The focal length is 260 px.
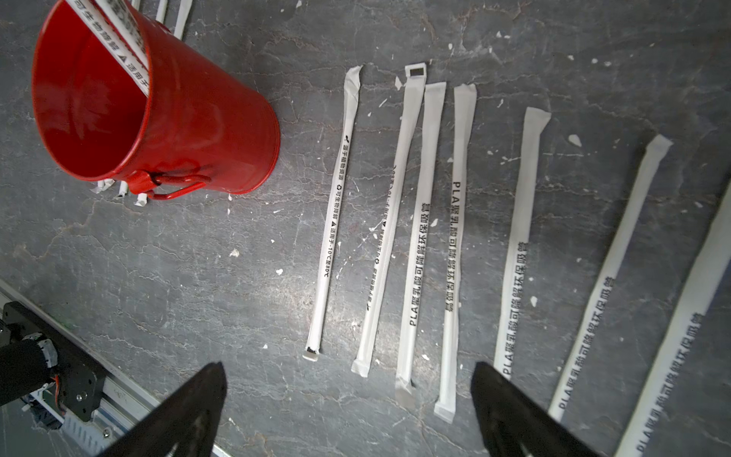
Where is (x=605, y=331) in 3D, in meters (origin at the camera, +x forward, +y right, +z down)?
(0.171, 0.170, 0.064)

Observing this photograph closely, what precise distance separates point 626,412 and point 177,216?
40.1 cm

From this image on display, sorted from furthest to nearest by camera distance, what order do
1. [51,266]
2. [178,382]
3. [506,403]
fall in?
[51,266] > [178,382] > [506,403]

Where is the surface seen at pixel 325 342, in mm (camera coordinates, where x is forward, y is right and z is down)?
(230, -24, 96)

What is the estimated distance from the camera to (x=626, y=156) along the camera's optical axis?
0.163 metres

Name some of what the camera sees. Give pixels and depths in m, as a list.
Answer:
- can [177,119]: 0.140 m

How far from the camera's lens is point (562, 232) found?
175mm

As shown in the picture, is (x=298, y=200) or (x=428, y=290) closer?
(x=428, y=290)

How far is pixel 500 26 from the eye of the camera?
17.9cm

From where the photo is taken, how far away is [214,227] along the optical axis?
25.8 centimetres

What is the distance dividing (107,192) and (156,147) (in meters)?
0.242

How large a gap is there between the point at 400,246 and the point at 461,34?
15.3cm

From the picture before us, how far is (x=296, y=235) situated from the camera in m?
0.232

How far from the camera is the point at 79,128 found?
159mm

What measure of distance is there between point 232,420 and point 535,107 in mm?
373

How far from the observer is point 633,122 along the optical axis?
16.2 centimetres

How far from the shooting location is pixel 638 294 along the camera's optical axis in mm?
165

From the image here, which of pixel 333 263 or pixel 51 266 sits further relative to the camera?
pixel 51 266
